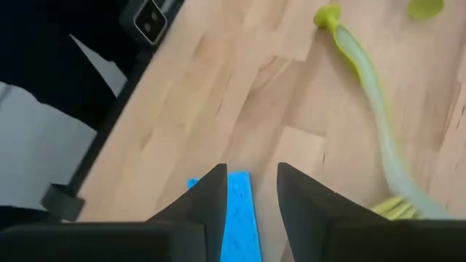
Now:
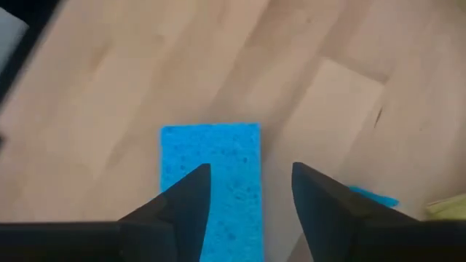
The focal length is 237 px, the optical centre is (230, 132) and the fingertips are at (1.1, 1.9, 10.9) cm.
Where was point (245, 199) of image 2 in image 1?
[244, 220]
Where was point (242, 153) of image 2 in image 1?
[239, 190]
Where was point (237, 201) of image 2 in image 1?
[239, 222]
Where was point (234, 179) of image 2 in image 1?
[236, 208]
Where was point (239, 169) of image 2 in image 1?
[238, 201]
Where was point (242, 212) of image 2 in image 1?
[243, 229]
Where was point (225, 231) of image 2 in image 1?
[233, 243]
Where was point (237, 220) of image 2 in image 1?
[240, 235]
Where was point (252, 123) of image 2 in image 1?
[243, 171]
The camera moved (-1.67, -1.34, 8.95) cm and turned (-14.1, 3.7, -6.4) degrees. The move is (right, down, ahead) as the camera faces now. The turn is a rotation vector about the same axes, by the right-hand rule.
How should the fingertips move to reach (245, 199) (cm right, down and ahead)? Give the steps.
In image 1: (244, 220)
Lens distortion: small
Without the rotation = (244, 220) rotated by (14.1, -3.7, 6.4) degrees = (222, 158)
Shift in y = 158 − 199 = -41 px
Pixels from centre = 158 − 132 = 26 px
Depth = (focal length × move down − pixels from centre × move ahead) / shift = (237 × (-1.34) − 26 × 8.95) / (-41) = (-317.58 − 232.7) / (-41) = -550.28 / (-41) = 13.4 cm
Right of the camera = (x − centre x) × depth / focal length = (245 − 230) × 13.4 / 237 = 0.8 cm
Down from the camera = (y − centre y) × depth / focal length = (199 − 132) × 13.4 / 237 = 3.8 cm
From the fingertips = (right, down, depth) − fingertips = (0.8, 3.8, 13.4) − (1.1, 1.9, 10.9) = (-0.3, 1.9, 2.5) cm
Between the fingers? no
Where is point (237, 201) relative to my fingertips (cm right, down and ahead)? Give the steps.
In image 1: (239, 222)
Lens distortion: small
Without the rotation = (239, 222) rotated by (14.1, -3.7, 6.4) degrees = (217, 160)
Shift in y = 160 − 201 = -41 px
Pixels from centre = 160 − 132 = 28 px
Depth = (focal length × move down − pixels from centre × move ahead) / shift = (237 × (-1.34) − 28 × 8.95) / (-41) = (-317.58 − 250.6) / (-41) = -568.18 / (-41) = 13.9 cm
Right of the camera = (x − centre x) × depth / focal length = (237 − 230) × 13.9 / 237 = 0.4 cm
Down from the camera = (y − centre y) × depth / focal length = (201 − 132) × 13.9 / 237 = 4.0 cm
From the fingertips = (right, down, depth) − fingertips = (0.4, 4.0, 13.9) − (1.1, 1.9, 10.9) = (-0.7, 2.1, 3.0) cm
Between the fingers? no
